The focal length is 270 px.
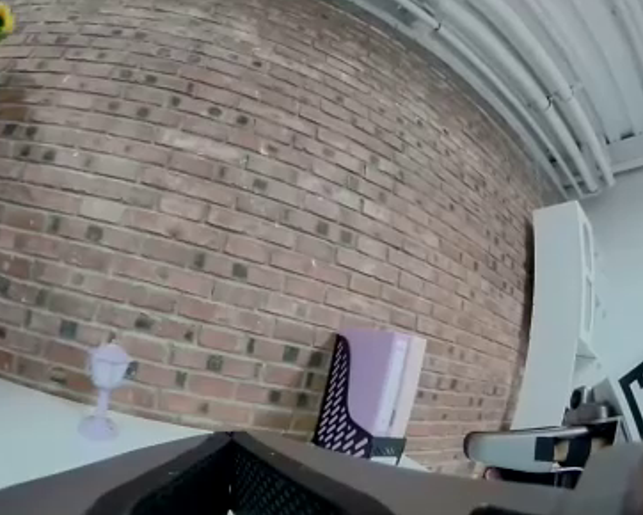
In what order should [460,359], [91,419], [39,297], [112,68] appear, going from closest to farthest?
1. [91,419]
2. [39,297]
3. [112,68]
4. [460,359]

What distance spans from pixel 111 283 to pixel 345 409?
62.3 cm

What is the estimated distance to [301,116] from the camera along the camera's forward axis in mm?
809

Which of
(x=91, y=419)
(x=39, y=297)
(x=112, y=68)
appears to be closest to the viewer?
(x=91, y=419)

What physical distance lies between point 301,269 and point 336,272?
4.35 inches

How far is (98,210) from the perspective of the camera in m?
0.48

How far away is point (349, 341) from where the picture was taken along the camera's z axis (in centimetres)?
67.1

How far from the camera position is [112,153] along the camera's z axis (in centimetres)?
51.6

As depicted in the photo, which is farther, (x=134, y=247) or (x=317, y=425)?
(x=317, y=425)

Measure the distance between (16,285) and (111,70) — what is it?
25.83 inches

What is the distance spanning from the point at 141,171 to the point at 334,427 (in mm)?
794

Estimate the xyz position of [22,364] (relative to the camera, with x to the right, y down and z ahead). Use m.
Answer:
(-0.656, 0.232, 0.320)

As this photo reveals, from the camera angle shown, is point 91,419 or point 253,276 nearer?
point 91,419

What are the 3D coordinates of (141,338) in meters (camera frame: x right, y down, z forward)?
(-0.396, 0.179, 0.487)

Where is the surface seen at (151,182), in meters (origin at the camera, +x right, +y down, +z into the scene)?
(-0.394, -0.200, 0.557)

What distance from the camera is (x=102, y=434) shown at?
0.30 meters

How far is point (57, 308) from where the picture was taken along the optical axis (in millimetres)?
395

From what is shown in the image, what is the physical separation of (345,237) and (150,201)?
1.769 feet

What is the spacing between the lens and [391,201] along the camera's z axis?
0.93m

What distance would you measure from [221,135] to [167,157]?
0.16 m

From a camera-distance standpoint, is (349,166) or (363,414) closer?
(363,414)

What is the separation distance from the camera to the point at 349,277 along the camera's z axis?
793 mm

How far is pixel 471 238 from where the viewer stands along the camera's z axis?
1146mm
